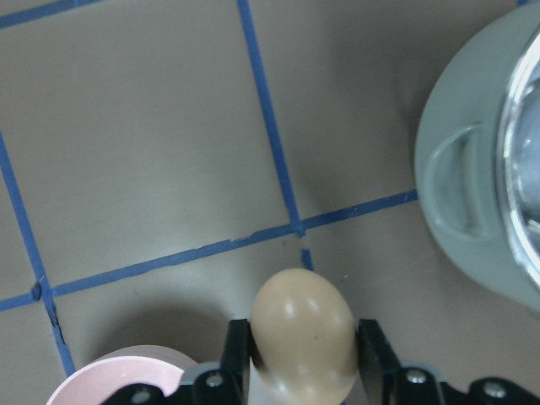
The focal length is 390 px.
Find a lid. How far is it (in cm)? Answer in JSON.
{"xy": [520, 103], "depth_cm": 22.6}
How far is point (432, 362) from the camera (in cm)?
37.8
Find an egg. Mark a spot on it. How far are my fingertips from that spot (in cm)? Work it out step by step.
Where the fingertips would meet: at (302, 344), depth ≈ 16.0 cm
Egg: at (302, 321), depth ≈ 14.4 cm
Forward = object depth - fingertip depth = 14.4 - 16.0 = -1.6 cm
Right of the fingertips ≈ -0.1 cm
Down from the fingertips ≈ -1.4 cm
Total distance = √(forward² + right² + down²) = √((-1.6)² + (-0.1)² + (-1.4)²) = 2.1 cm
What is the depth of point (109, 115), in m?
0.347
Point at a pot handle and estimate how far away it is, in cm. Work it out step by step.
Position in the image: (456, 176)
Edges: (452, 135), (457, 238)
Size in pixels = √((457 - 452)² + (238 - 135)²) = 103 px
Actual size ≈ 6.4 cm
Distance = focal length · actual size / size in pixels = 390 · 6.4 / 103 = 24.2 cm
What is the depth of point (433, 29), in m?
0.349
